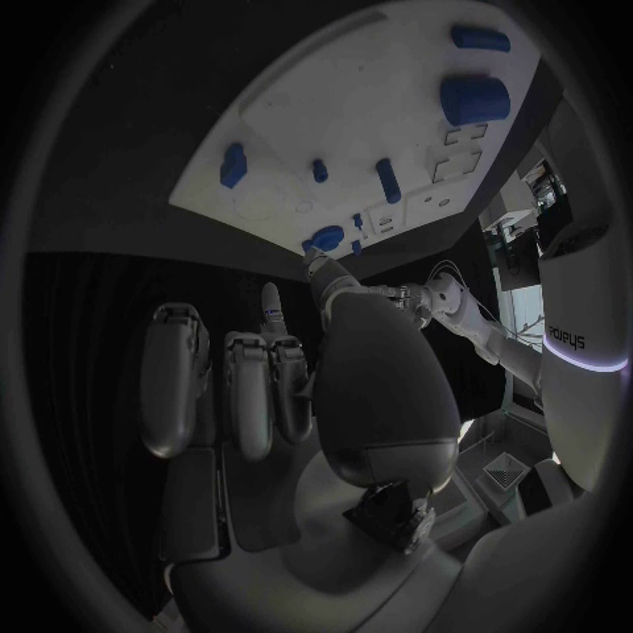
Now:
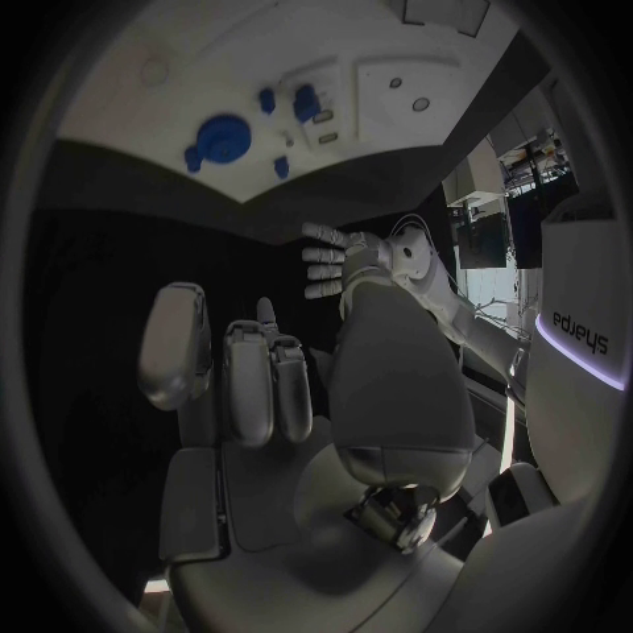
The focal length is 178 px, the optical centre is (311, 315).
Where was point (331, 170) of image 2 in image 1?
[386, 241]
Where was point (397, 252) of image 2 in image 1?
[435, 296]
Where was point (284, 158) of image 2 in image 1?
[357, 241]
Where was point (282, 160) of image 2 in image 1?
[356, 242]
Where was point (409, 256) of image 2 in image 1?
[444, 299]
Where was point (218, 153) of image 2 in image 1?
[324, 246]
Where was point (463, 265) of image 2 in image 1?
[504, 287]
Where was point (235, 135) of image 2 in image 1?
[336, 237]
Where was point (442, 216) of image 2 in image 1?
[478, 243]
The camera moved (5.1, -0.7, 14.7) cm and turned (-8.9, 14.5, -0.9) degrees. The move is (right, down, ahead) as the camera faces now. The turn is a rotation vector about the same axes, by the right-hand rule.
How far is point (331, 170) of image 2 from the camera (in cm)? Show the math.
In image 1: (386, 241)
Lens distortion: too large to triangulate
Depth by eye ~ 28.5 cm
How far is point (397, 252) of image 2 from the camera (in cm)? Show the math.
In image 1: (435, 296)
Lens distortion: too large to triangulate
Depth by eye ~ 31.2 cm
